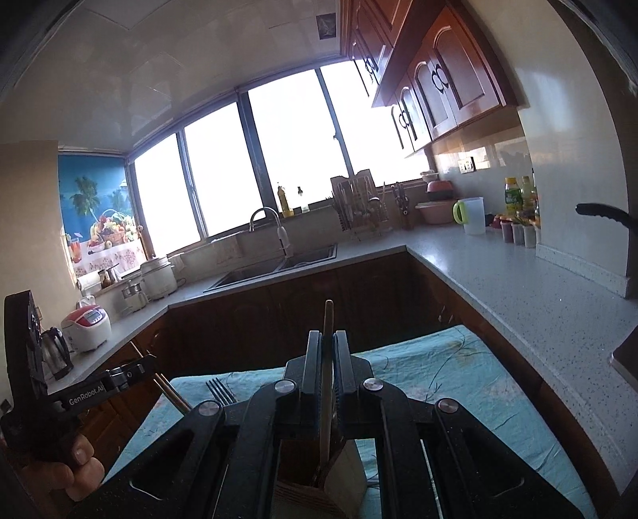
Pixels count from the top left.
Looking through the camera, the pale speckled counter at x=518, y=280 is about 47.6 centimetres away.
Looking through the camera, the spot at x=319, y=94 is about 156.8 centimetres away.
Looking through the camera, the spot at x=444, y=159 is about 147.6 centimetres away.
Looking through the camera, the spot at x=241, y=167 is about 177.1 centimetres away.
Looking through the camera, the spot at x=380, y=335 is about 125.3 centimetres away.
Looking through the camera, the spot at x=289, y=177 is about 176.1 centimetres away.
